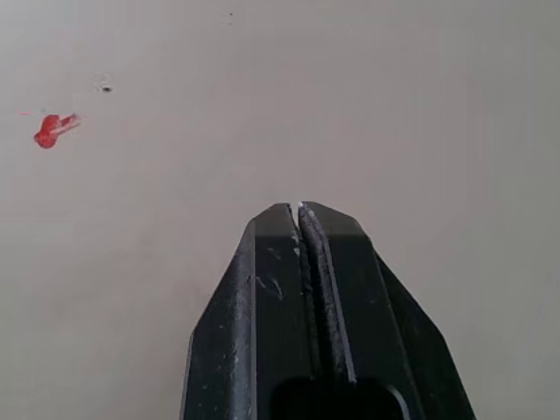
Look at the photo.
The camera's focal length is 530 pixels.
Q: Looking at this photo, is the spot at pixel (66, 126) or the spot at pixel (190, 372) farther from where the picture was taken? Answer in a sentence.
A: In this photo, of the spot at pixel (66, 126) and the spot at pixel (190, 372), the more distant one is the spot at pixel (66, 126).
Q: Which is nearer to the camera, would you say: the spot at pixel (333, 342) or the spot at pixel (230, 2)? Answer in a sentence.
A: Out of the spot at pixel (333, 342) and the spot at pixel (230, 2), closest to the camera is the spot at pixel (333, 342).
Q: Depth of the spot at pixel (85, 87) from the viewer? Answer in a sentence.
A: From the lens, the spot at pixel (85, 87) is about 0.169 metres away.
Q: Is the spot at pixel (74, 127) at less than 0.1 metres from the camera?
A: No
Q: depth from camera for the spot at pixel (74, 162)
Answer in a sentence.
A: The spot at pixel (74, 162) has a depth from the camera of 0.151 metres.
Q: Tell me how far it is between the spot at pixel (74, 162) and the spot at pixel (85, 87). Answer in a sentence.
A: Between the spot at pixel (74, 162) and the spot at pixel (85, 87), the distance is 0.032 metres.
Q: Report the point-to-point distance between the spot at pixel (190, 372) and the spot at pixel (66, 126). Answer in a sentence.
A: Going straight from the spot at pixel (190, 372) to the spot at pixel (66, 126) covers 0.118 metres.
